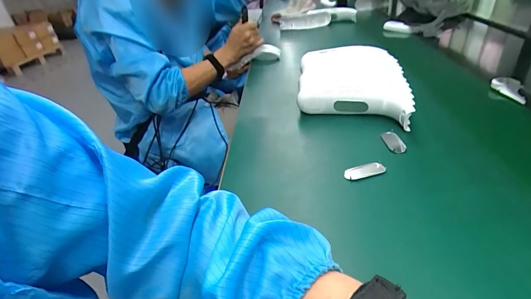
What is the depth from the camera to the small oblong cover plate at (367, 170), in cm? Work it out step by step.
Edges: (344, 177), (384, 166)
Actual size across the line of sight ≈ 5.9 cm
Size in the image = √((384 - 344)² + (177 - 166)²) = 41 px
Focal length ≈ 300 px
Distance = focal length × actual size / size in the image = 300 × 5.9 / 41 = 43.2 cm
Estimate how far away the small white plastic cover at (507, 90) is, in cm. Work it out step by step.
Edges: (490, 82), (526, 101)
Actual size across the line of sight ≈ 7.8 cm
Size in the image = √((526 - 490)² + (101 - 82)²) = 41 px
Distance = focal length × actual size / size in the image = 300 × 7.8 / 41 = 57.1 cm
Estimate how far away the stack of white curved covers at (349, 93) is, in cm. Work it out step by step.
Edges: (298, 80), (414, 100)
Actual size across the line of sight ≈ 24.2 cm
Size in the image = √((414 - 298)² + (100 - 80)²) = 118 px
Distance = focal length × actual size / size in the image = 300 × 24.2 / 118 = 61.5 cm
